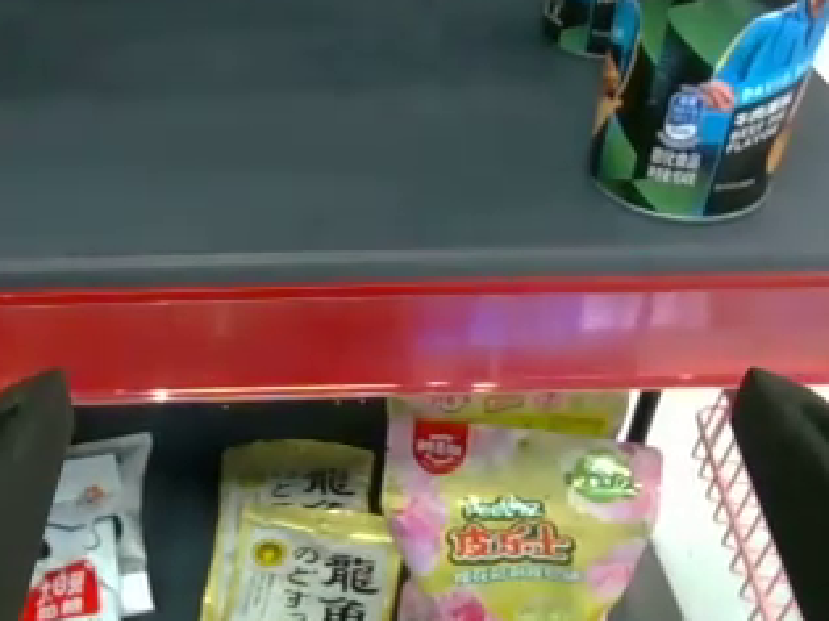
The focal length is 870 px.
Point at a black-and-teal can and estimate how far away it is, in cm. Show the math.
Location: (698, 101)
Edges: (629, 60), (802, 95)
Apparent span = sqrt((802 - 629)**2 + (95 - 60)**2) = 177 px
Real span ~ 5.8 cm
Depth = focal length * real span / apparent span = 870 * 5.8 / 177 = 28.5 cm
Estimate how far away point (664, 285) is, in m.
0.30
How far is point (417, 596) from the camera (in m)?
0.62
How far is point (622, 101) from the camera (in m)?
0.30
